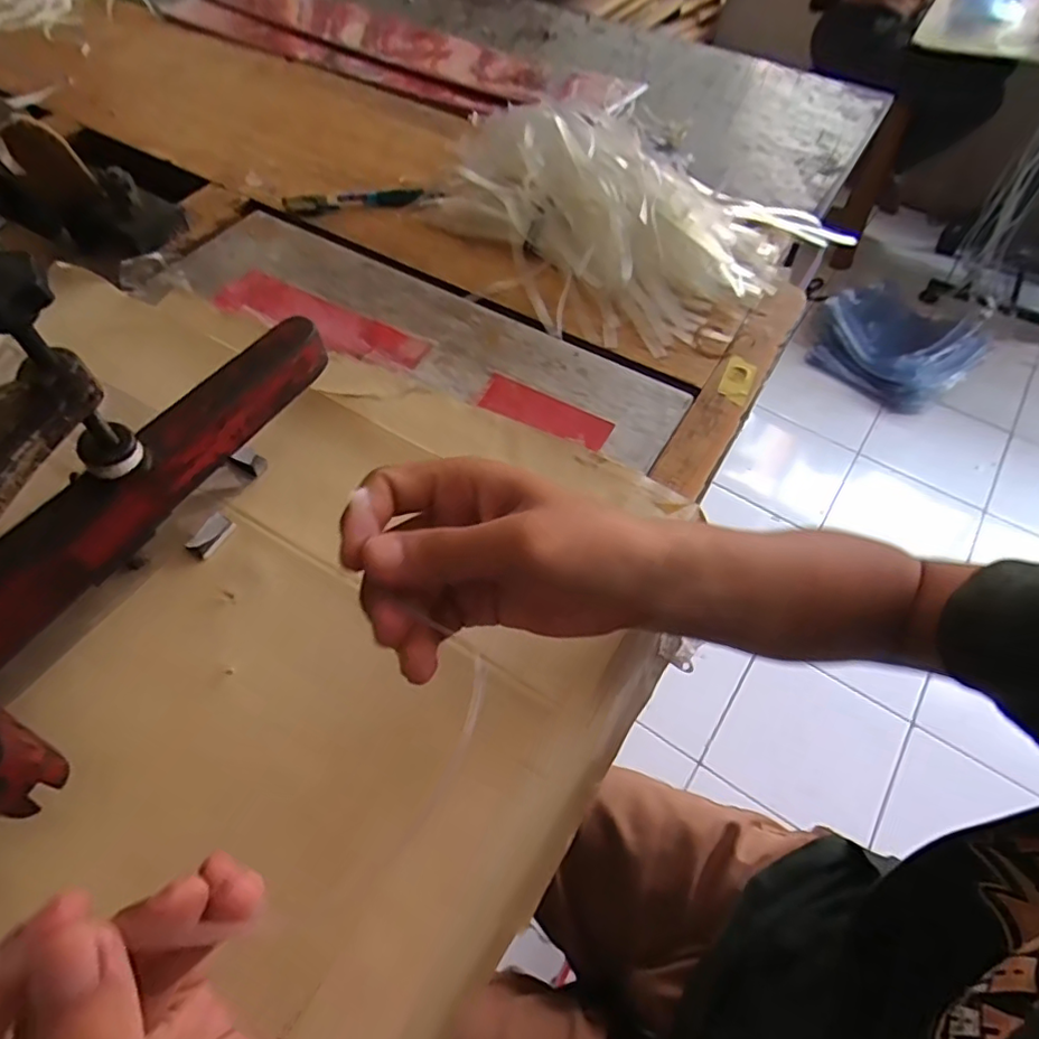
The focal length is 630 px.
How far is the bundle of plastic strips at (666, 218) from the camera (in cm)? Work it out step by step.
Opposite edges: (465, 137), (767, 297)
True size ≈ 26.5 cm
Apparent size = √((767 − 465)² + (297 − 137)²) = 342 px
Depth = focal length × true size ÷ apparent size = 630 × 26.5 ÷ 342 = 48.8 cm
